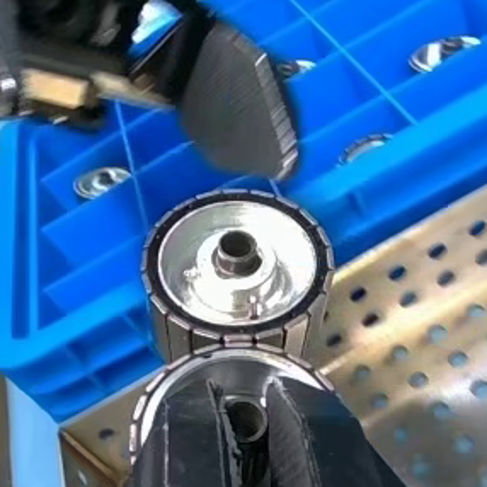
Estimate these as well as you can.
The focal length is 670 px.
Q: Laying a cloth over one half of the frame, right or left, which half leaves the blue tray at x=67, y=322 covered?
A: Left.
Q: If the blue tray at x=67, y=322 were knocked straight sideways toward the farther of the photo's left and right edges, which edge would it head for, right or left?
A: Right.
